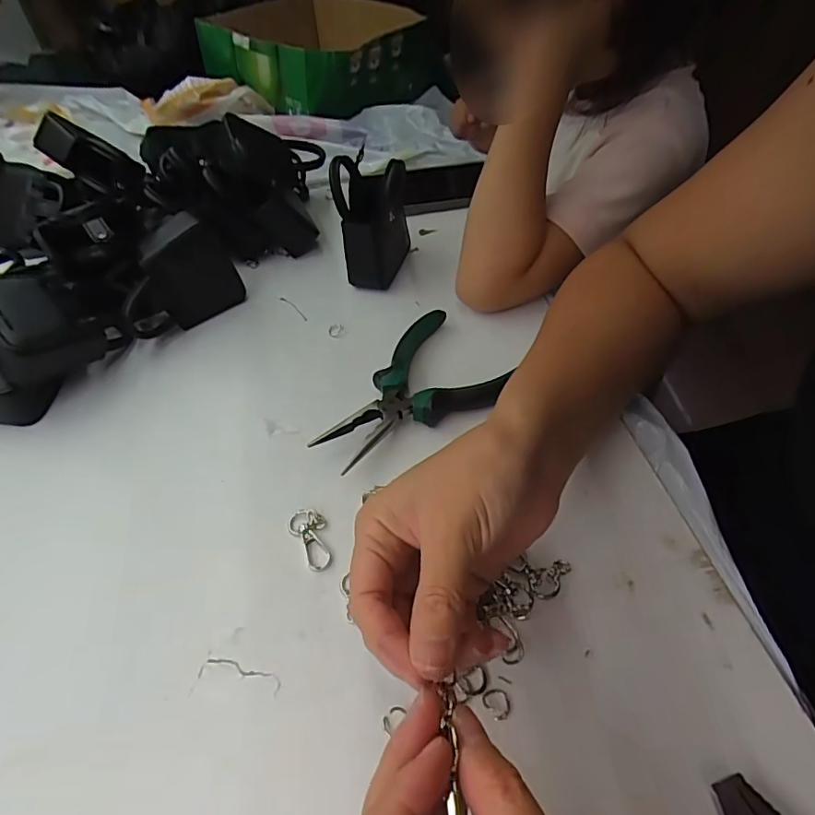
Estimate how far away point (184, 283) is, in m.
0.395
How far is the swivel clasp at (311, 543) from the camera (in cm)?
29.9
